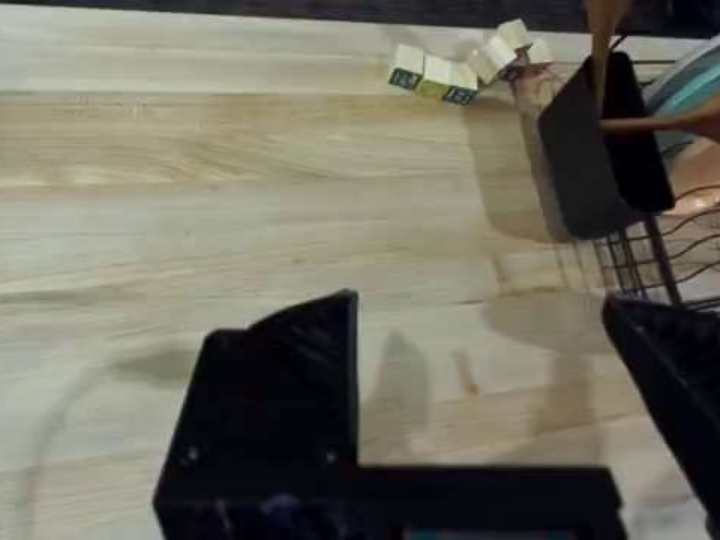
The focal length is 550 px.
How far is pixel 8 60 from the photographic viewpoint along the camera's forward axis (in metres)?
0.496

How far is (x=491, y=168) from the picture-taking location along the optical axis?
59.9 centimetres

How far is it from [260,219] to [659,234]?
1.242 feet

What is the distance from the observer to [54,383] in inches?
17.18

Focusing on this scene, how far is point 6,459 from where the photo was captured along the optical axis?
0.415 meters

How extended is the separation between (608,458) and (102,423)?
47.4cm

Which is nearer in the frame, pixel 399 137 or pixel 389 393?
pixel 389 393

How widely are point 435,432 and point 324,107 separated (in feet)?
1.124

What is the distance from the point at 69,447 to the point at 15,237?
0.180 meters

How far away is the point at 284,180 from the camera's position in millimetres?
533

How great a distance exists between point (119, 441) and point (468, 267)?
35.8 centimetres

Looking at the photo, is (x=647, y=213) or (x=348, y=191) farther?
(x=348, y=191)

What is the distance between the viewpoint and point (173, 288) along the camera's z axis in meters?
0.479

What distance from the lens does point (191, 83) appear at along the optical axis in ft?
1.757

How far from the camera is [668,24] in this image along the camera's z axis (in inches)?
84.46

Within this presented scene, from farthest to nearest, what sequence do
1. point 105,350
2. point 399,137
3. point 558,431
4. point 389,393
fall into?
point 399,137 > point 558,431 > point 389,393 > point 105,350

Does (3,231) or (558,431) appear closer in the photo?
(3,231)

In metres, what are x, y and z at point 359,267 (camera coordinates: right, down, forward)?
(-0.001, -0.002, 0.530)

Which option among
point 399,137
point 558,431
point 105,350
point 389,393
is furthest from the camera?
point 399,137

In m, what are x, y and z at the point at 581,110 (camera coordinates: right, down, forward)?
(0.205, -0.148, 0.507)

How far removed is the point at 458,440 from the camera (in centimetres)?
51.1

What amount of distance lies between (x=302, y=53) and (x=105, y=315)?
0.329 m

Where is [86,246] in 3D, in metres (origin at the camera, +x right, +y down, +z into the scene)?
(-0.236, -0.020, 0.470)
